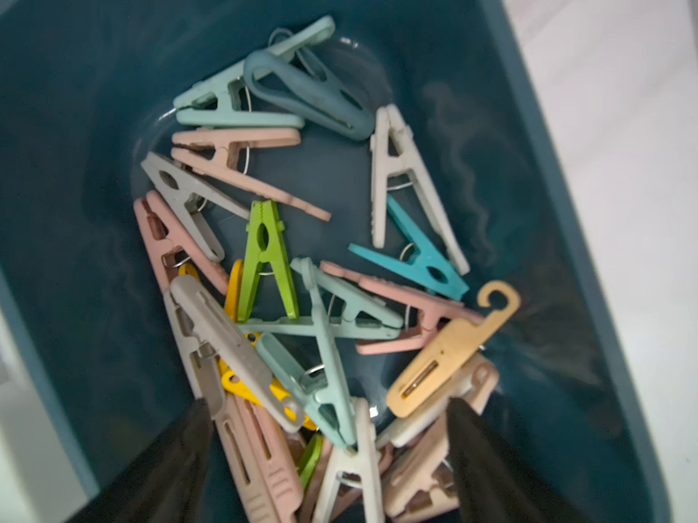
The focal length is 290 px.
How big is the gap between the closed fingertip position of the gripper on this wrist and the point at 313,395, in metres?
0.030

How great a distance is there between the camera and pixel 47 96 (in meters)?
0.089

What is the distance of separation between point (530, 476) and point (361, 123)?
119mm

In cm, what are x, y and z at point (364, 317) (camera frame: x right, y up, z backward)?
(0.6, -2.4, -14.0)

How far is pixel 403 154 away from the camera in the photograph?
12.6cm

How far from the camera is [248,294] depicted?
0.131m

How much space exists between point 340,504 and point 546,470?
8.9 centimetres

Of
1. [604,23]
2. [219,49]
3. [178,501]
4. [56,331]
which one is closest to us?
[178,501]

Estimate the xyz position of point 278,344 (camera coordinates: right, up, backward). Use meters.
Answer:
(-0.032, -0.034, -0.129)

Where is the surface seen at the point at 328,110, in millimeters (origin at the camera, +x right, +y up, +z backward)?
(-9, 58, -118)

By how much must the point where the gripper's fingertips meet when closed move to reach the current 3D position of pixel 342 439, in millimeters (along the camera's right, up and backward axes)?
(3, -24, -32)

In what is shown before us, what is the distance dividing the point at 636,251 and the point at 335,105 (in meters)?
0.155

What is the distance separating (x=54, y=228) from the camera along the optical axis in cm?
9.7

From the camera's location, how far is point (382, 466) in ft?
0.467

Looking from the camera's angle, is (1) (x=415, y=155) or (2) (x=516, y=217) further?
(1) (x=415, y=155)

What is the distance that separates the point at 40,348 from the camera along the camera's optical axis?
0.276 ft

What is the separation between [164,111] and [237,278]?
3.08 inches

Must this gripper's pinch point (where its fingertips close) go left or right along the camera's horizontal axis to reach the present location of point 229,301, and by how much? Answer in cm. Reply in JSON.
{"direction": "left", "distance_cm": 4.9}

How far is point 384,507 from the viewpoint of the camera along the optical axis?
0.131 metres

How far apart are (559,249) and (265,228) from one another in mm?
108

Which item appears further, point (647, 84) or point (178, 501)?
point (647, 84)

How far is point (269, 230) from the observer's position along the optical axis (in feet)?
0.414

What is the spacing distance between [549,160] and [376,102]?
73 millimetres

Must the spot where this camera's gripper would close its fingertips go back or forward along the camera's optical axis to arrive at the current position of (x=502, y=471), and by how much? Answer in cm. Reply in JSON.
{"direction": "back", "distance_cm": 2.9}

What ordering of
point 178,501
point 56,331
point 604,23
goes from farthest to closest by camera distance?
point 604,23
point 56,331
point 178,501

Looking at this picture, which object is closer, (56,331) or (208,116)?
(56,331)

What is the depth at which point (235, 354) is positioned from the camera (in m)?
0.114
